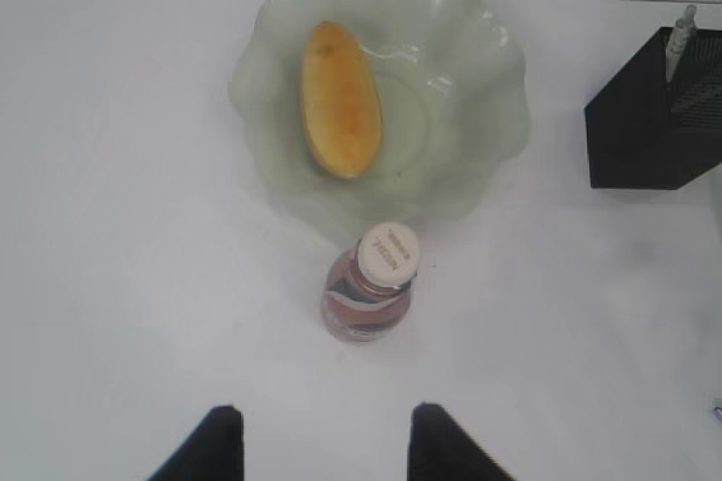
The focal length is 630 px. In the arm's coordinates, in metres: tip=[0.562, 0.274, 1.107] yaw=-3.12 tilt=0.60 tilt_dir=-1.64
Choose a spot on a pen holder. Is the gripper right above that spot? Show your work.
Pen holder: at (652, 130)
Spot straight below the gripper: (291, 434)
Gap right in the picture ~ 0.237 m
Gap up in the picture ~ 0.201 m
Picture right, in the arm's axes = (cos(yaw), sin(yaw)) = (cos(-3.12), sin(-3.12)) = (-1.000, -0.022)
Picture up, in the arm's axes = (-sin(yaw), cos(yaw)) = (0.022, -1.000)
Move = gap right * picture right + gap up * picture up = 0.237 * (-1.000, -0.022) + 0.201 * (0.022, -1.000) = (-0.233, -0.206) m
Goal = tip + move = (0.562, 0.274) + (-0.233, -0.206) = (0.329, 0.068) m
Length of the move = sqrt((-0.233)**2 + (-0.206)**2) = 0.311 m
Lined up (within 0.02 m)? 0.311 >= 0.02, so no
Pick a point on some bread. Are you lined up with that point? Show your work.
Bread: at (337, 86)
Spot straight below the gripper: (291, 434)
Gap right in the picture ~ 0.028 m
Gap up in the picture ~ 0.240 m
Picture right, in the arm's axes = (cos(yaw), sin(yaw)) = (cos(-3.12), sin(-3.12)) = (-1.000, -0.022)
Picture up, in the arm's axes = (-sin(yaw), cos(yaw)) = (0.022, -1.000)
Move = gap right * picture right + gap up * picture up = 0.028 * (-1.000, -0.022) + 0.240 * (0.022, -1.000) = (-0.023, -0.241) m
Goal = tip + move = (0.562, 0.274) + (-0.023, -0.241) = (0.539, 0.033) m
Length of the move = sqrt((-0.023)**2 + (-0.241)**2) = 0.242 m
Lined up (within 0.02 m)? 0.242 >= 0.02, so no
